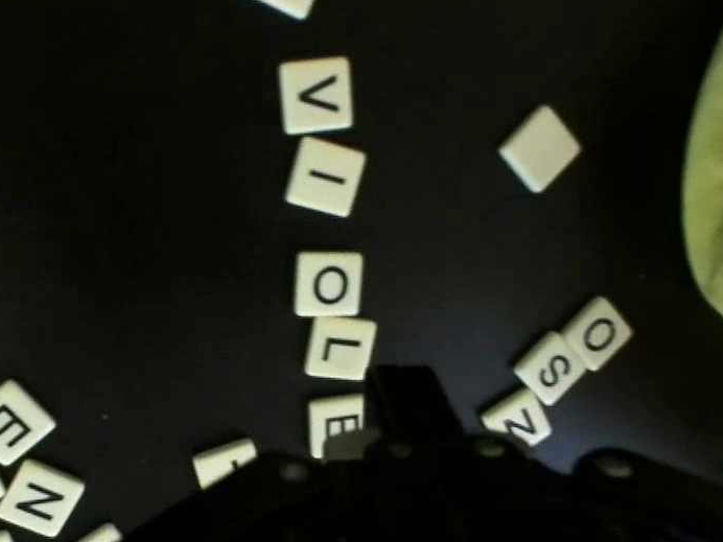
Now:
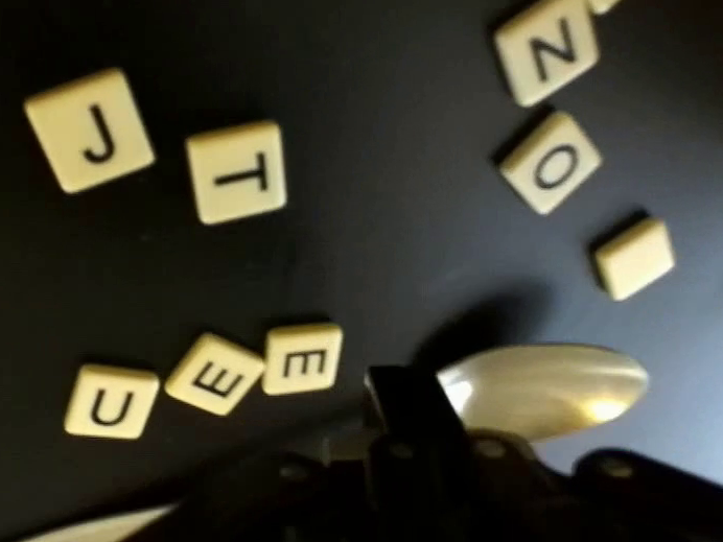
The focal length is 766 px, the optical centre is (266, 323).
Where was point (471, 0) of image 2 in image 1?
[465, 392]
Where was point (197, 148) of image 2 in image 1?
hidden
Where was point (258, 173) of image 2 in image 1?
hidden
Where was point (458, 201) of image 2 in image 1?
hidden
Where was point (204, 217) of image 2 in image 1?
hidden
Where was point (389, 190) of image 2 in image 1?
hidden
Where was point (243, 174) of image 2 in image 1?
hidden
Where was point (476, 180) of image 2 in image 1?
hidden
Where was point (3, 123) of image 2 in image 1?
[176, 464]
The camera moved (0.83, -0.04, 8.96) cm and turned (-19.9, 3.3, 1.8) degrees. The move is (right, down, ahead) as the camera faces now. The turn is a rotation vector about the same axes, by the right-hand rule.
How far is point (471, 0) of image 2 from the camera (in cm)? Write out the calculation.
Match in image 1: (465, 392)
Lens distortion: small
Without the rotation = (465, 392) rotated by (19.9, -3.3, -1.8) degrees = (421, 116)
Shift in y = 116 - 0 = 116 px
Pixels from centre = 116 - 323 = -207 px
Depth = (focal length * move down - pixels from centre * move ahead) / shift = (766 * (-0.04) - (-207) * 8.96) / 116 = (-30.64 - (-1854.72)) / 116 = 1824.08 / 116 = 15.7 cm
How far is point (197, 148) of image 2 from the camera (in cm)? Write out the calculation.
Match in image 1: hidden, so can't triangulate
Estimated depth ≈ 15.5 cm
